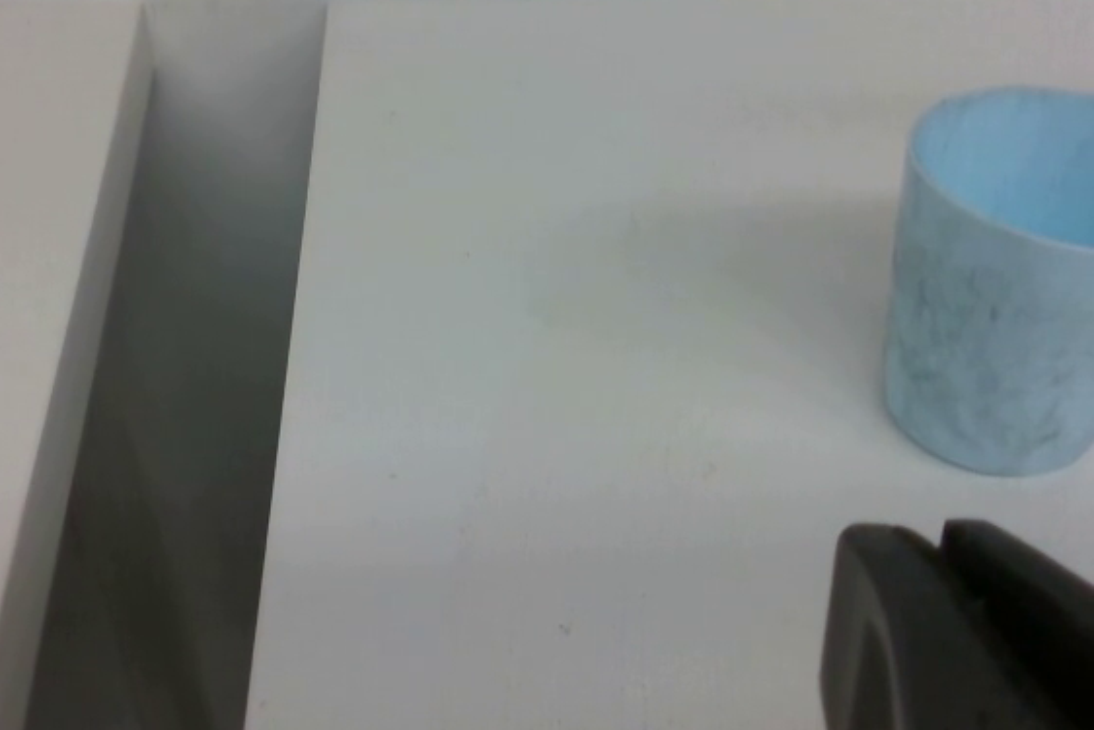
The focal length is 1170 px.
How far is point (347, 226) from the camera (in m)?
0.434
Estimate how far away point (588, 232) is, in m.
0.430
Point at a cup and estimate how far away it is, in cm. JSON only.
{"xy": [991, 289], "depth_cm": 28.4}
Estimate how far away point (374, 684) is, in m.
0.288
